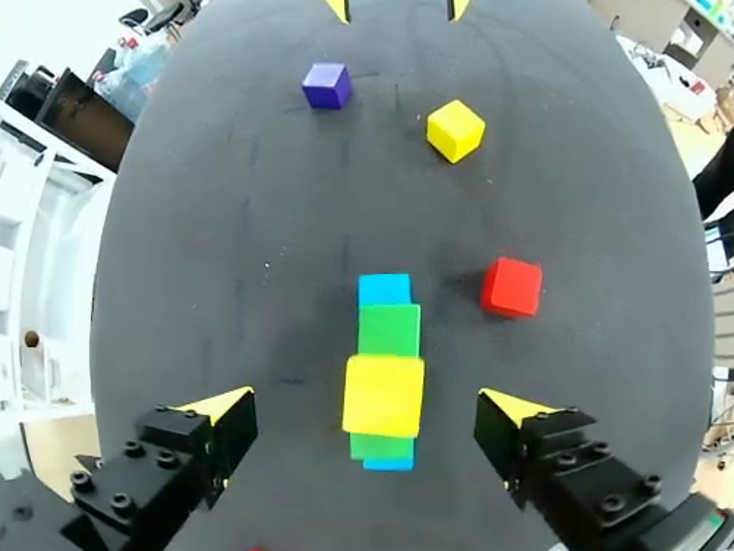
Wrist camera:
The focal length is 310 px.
[request] Please estimate how far the spot at (290, 279) lies from the spot at (463, 276). Give it in centimeters. Digits only.
[reply] 12.4
[request] What depth would a depth sensor at the camera report for the spot at (481, 220), in centimeters? Digits only.
[reply] 21.3
[request] From this vantage point, how far off is the spot at (268, 271), in centimeters? Digits only.
[reply] 22.7
[request] How far does the camera sit from the spot at (347, 532), in centimeters? Digits only.
[reply] 17.9
[request] how about the spot at (463, 276), is it farther than 8.9 centimetres from the camera
Return a boolean.
[reply] True
[request] Quick one: depth of the spot at (290, 279), in centimeters? Digits only.
[reply] 22.3
[request] The spot at (566, 390) — depth, in centimeters? Digits only.
[reply] 18.1
[request] Distance of the spot at (626, 255) from camera < 40 centimetres? Return a boolean.
[reply] True
